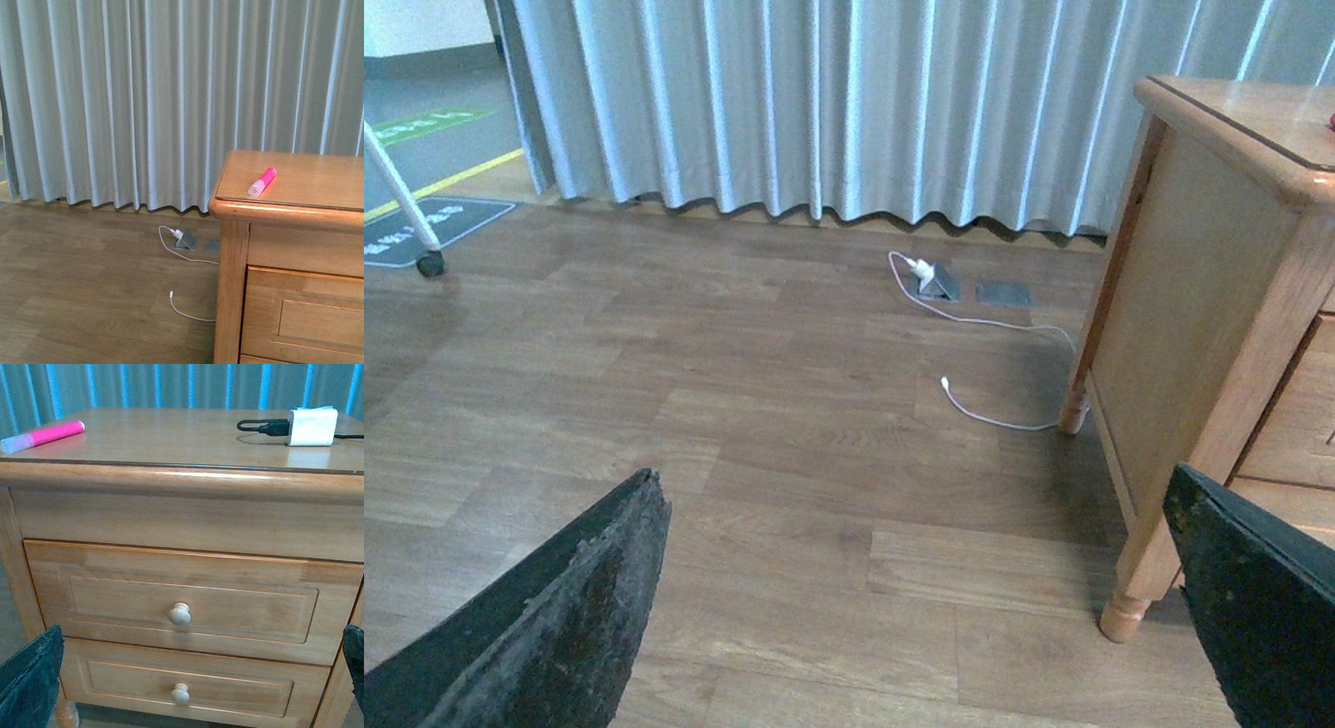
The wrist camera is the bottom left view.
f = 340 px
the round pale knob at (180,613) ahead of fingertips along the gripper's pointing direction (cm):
23.0
